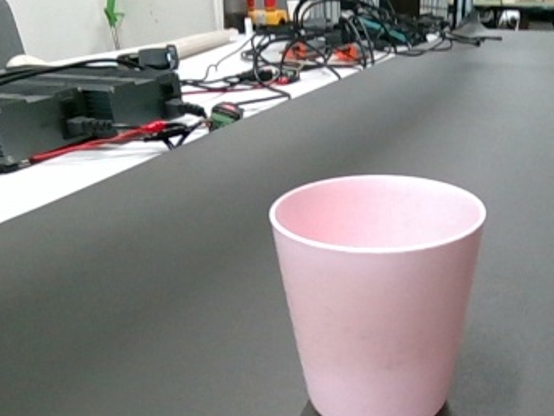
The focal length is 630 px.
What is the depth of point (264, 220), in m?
0.44
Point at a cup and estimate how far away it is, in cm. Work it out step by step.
Location: (383, 342)
Edge pixels: (284, 285), (463, 320)
Apparent size = √((463 − 284)² + (320 − 285)²) = 182 px
True size ≈ 6.4 cm
Distance = focal length × true size ÷ apparent size = 630 × 6.4 ÷ 182 = 22.2 cm
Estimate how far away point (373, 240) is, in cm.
25.9
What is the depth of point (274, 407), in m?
0.26
